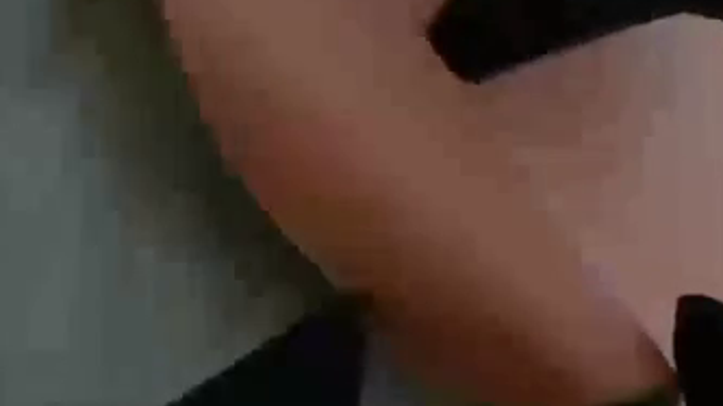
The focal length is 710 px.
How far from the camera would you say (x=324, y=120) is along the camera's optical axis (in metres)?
0.112

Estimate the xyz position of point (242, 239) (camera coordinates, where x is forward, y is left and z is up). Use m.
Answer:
(0.130, 0.021, -0.007)

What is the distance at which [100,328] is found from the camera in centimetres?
11.3

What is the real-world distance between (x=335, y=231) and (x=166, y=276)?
1.15 inches

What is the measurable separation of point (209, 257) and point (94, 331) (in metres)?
0.022

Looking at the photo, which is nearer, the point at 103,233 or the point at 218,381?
the point at 218,381

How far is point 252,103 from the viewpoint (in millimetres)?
112

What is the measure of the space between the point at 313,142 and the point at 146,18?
0.044 metres

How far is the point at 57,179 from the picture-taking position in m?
0.116

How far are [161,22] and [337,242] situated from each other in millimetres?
53

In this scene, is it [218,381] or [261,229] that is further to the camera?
[261,229]

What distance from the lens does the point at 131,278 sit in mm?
118

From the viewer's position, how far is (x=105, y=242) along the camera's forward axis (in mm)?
117

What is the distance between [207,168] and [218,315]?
0.027 meters

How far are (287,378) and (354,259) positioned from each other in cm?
4.5

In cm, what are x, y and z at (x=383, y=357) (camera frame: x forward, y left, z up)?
(13.7, -0.5, -3.0)

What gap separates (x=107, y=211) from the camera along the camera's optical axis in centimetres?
11.9

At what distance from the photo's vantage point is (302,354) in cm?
8.3

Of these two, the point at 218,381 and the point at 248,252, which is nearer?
the point at 218,381

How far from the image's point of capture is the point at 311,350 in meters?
0.084

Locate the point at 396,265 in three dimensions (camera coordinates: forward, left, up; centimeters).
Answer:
(11.8, -0.6, -1.1)
